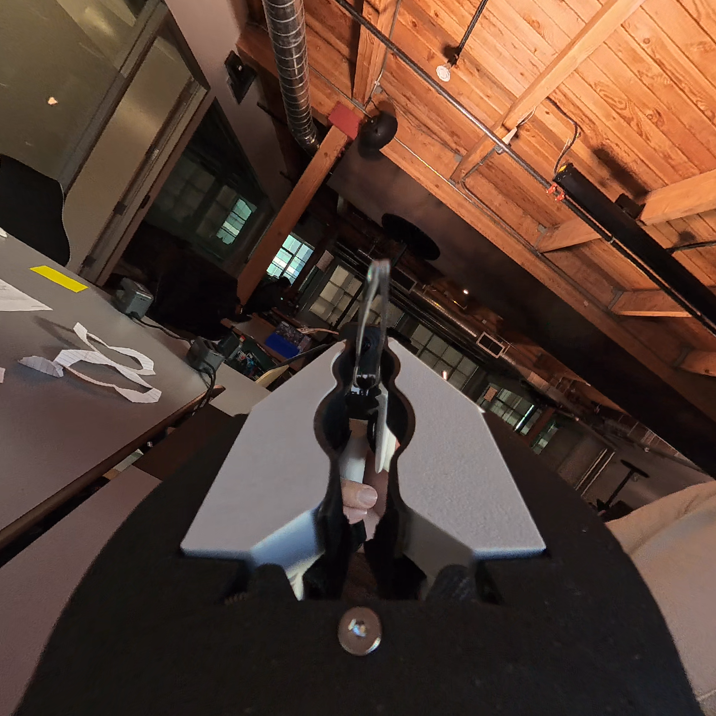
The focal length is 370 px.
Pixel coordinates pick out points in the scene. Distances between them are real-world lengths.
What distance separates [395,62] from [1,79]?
9.514 ft

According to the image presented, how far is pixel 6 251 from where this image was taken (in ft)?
2.381

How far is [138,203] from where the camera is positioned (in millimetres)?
3869

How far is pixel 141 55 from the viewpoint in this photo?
2855 mm

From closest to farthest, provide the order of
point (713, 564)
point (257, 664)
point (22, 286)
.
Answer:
point (257, 664), point (713, 564), point (22, 286)

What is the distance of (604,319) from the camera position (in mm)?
4412

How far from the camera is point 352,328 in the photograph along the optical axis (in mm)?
325

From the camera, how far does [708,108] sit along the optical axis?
2113mm

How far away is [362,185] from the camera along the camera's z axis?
160.15 inches

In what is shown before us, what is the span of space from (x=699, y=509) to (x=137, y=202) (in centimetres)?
467.8

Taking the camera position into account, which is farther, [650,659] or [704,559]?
[704,559]

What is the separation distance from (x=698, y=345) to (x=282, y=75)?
17.340 ft

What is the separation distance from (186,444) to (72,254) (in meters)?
4.141

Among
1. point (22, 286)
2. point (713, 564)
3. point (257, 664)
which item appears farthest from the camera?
point (22, 286)

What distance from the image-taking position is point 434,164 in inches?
160.10

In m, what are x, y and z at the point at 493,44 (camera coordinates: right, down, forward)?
(0.964, -2.207, 2.672)

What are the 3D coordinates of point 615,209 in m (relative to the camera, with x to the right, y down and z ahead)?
(1.921, -1.099, 2.710)

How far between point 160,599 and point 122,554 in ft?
0.041

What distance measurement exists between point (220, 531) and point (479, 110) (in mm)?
4056

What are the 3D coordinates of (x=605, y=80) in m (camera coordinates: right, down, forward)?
(1.576, -1.756, 2.360)

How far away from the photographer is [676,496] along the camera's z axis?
34.6 cm

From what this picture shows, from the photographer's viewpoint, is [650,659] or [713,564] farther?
[713,564]

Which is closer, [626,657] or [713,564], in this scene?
[626,657]
